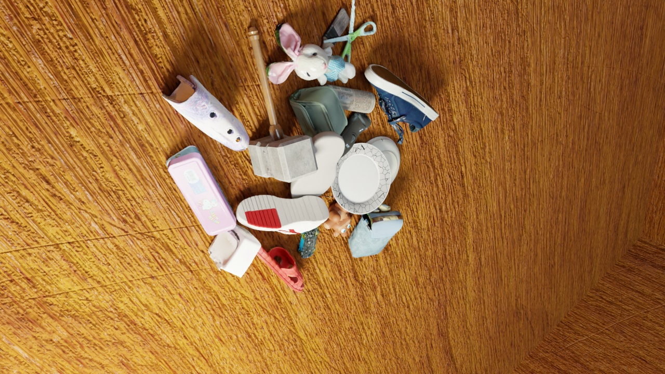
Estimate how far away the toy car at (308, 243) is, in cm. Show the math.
Edge pixels: (311, 230), (305, 258)
Actual size ≈ 8.0 cm
Apparent size = √((311 − 305)² + (258 − 230)²) = 29 px
Focal length ≈ 480 px
Distance from the camera = focal length × actual size / apparent size = 480 × 8.0 / 29 = 132.4 cm
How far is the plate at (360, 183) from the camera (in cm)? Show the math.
Edge pixels: (360, 142), (360, 214)
Actual size ≈ 19.2 cm
Apparent size = 214 − 142 = 72 px
Distance from the camera = focal length × actual size / apparent size = 480 × 19.2 / 72 = 128.0 cm
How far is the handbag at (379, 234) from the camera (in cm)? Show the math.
Edge pixels: (394, 210), (353, 257)
Actual size ≈ 17.8 cm
Apparent size = √((394 − 353)² + (257 − 210)²) = 62 px
Distance from the camera = focal length × actual size / apparent size = 480 × 17.8 / 62 = 137.8 cm
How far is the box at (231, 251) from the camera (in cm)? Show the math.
Edge pixels: (245, 228), (219, 269)
Actual size ≈ 11.2 cm
Apparent size = √((245 − 219)² + (269 − 228)²) = 49 px
Distance from the camera = focal length × actual size / apparent size = 480 × 11.2 / 49 = 109.7 cm
